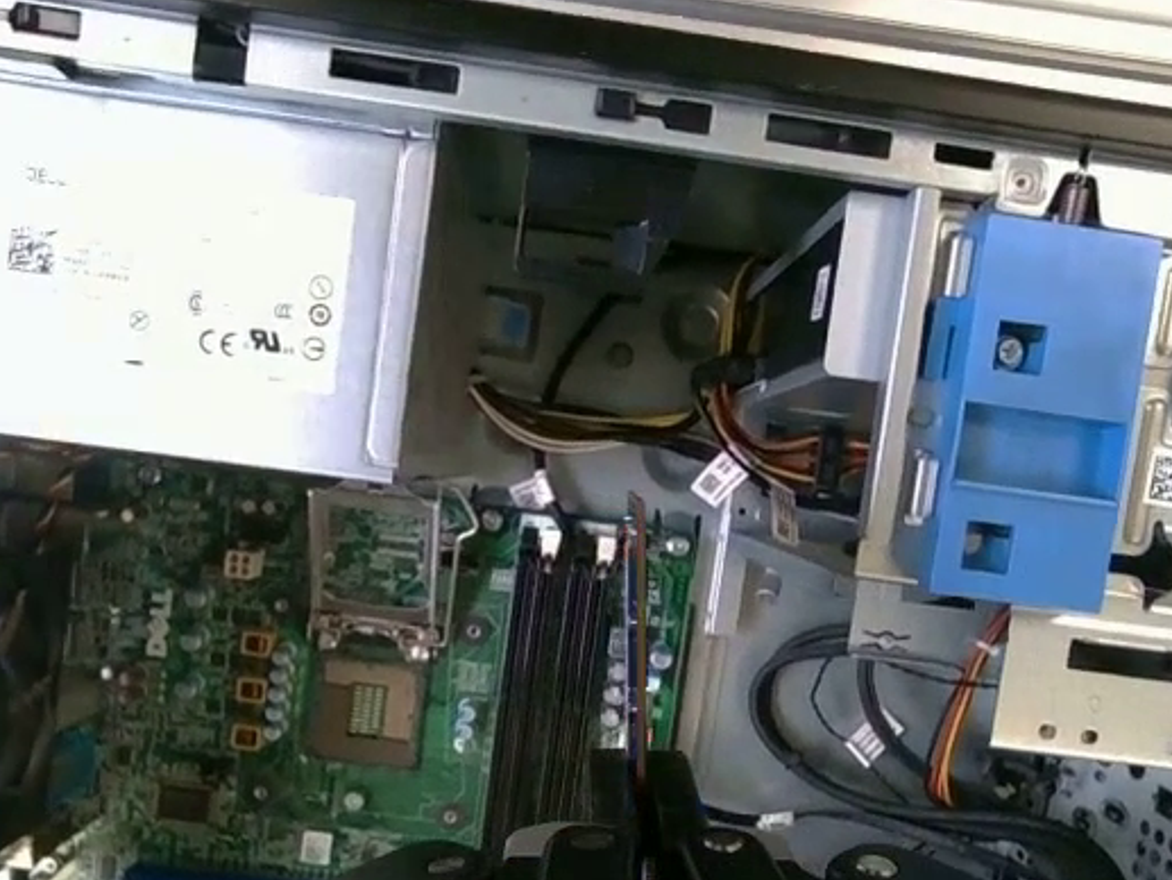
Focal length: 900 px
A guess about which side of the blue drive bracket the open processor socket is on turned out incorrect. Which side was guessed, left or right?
right
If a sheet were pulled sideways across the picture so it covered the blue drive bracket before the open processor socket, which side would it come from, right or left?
right
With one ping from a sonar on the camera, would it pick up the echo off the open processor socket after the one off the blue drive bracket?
yes
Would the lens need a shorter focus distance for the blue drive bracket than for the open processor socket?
yes
